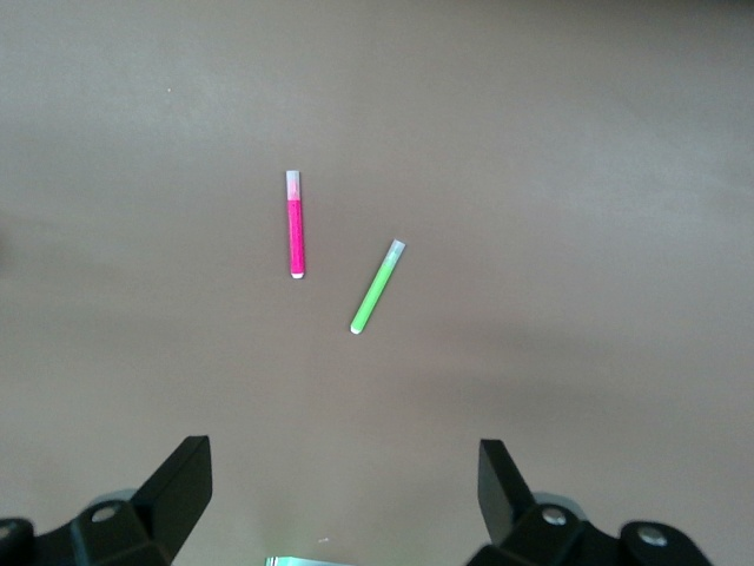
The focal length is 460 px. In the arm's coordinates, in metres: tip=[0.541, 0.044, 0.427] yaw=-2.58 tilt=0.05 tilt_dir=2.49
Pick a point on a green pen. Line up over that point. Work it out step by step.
Green pen: at (377, 289)
Where the gripper would land: (362, 275)
Gap right in the picture ≈ 0.020 m
Gap up in the picture ≈ -0.017 m
Picture right, in the arm's axes = (cos(yaw), sin(yaw)) = (cos(-2.58), sin(-2.58)) = (-0.846, -0.533)
Picture up, in the arm's axes = (-sin(yaw), cos(yaw)) = (0.533, -0.846)
Move = gap right · picture right + gap up · picture up = 0.020 · (-0.846, -0.533) + (-0.017) · (0.533, -0.846) = (-0.026, 0.004) m
Target = tip + move = (0.541, 0.044) + (-0.026, 0.004) = (0.515, 0.048) m
Length of the move = √((-0.026)² + 0.004²) = 0.026 m
Lined up before moving (within 0.02 m)? 0.026 ≥ 0.02, so no
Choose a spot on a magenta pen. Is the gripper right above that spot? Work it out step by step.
Magenta pen: at (296, 230)
Where the gripper would land: (362, 275)
Gap right in the picture ≈ -0.081 m
Gap up in the picture ≈ 0.059 m
Picture right, in the arm's axes = (cos(yaw), sin(yaw)) = (cos(-2.58), sin(-2.58)) = (-0.846, -0.533)
Picture up, in the arm's axes = (-sin(yaw), cos(yaw)) = (0.533, -0.846)
Move = gap right · picture right + gap up · picture up = -0.081 · (-0.846, -0.533) + 0.059 · (0.533, -0.846) = (0.100, -0.007) m
Target = tip + move = (0.541, 0.044) + (0.100, -0.007) = (0.641, 0.037) m
Length of the move = √(0.100² + (-0.007)²) = 0.100 m
Lined up (within 0.02 m)? 0.100 ≥ 0.02, so no
